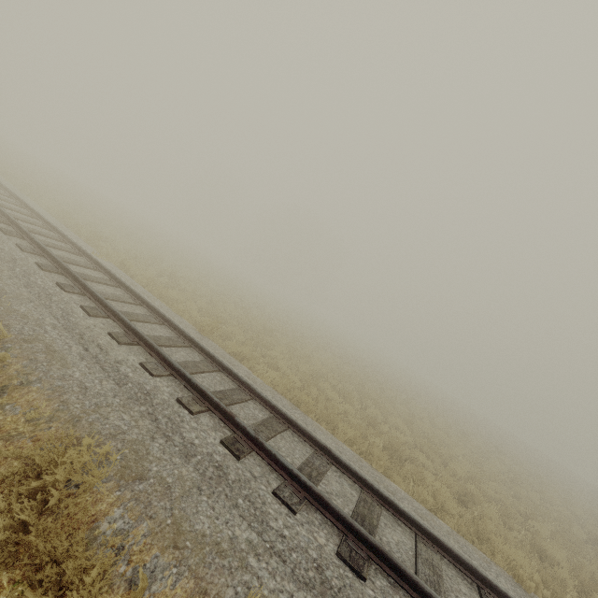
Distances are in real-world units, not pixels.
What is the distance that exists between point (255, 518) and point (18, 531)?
2372 millimetres

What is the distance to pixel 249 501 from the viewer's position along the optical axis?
3.95 meters

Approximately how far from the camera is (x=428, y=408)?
2178 cm

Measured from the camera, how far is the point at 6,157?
2433 cm

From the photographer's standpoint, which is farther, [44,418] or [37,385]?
[37,385]

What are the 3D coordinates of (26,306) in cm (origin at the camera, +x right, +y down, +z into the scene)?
(-506, 13, 556)

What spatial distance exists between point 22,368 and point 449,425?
21854 mm

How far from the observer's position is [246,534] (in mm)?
3557

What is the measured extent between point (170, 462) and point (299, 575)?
6.73 ft

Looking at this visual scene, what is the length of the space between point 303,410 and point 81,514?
19.7ft

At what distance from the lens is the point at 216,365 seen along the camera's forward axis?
23.6 feet

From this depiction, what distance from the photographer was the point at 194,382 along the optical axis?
550 centimetres

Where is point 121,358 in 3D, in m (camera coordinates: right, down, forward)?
(-3.21, 1.07, 5.39)

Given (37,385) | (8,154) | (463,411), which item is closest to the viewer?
(37,385)

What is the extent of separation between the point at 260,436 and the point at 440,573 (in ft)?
11.1

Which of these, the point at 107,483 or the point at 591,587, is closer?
the point at 107,483

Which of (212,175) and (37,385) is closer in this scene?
(37,385)

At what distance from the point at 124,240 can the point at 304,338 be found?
12.7 metres

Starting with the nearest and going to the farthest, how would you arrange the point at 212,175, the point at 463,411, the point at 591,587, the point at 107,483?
the point at 107,483, the point at 591,587, the point at 463,411, the point at 212,175

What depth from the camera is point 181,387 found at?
5562mm
